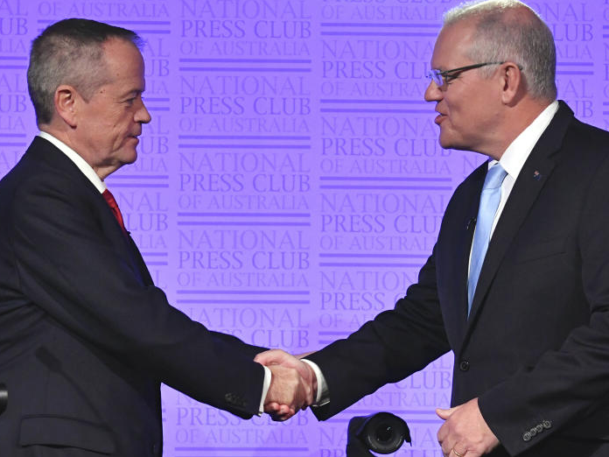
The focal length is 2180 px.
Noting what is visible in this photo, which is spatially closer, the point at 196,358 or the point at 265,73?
the point at 196,358

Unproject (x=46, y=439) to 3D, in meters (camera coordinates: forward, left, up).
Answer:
(4.88, 0.58, -0.47)

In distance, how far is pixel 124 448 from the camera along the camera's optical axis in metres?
5.06

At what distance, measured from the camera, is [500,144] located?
5467mm

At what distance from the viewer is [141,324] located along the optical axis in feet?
17.1

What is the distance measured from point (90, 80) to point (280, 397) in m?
1.00

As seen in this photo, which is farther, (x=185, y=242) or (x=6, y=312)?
(x=185, y=242)

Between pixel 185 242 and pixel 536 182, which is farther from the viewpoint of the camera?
pixel 185 242

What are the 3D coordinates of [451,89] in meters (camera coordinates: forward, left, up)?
(5.61, -0.38, 0.36)

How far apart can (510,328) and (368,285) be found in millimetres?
2927

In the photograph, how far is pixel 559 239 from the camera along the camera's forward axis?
479cm

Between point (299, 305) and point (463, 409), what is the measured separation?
3047mm

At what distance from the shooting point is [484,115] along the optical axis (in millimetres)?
5471

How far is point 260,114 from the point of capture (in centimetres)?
785

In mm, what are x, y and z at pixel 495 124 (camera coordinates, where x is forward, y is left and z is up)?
(5443, -476, 258)

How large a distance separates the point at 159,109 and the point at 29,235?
8.93ft

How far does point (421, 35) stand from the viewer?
7914mm

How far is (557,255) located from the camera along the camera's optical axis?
15.6 ft

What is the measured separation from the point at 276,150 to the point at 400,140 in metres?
0.45

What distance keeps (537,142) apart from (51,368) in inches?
49.9

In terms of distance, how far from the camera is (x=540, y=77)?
5.43 metres
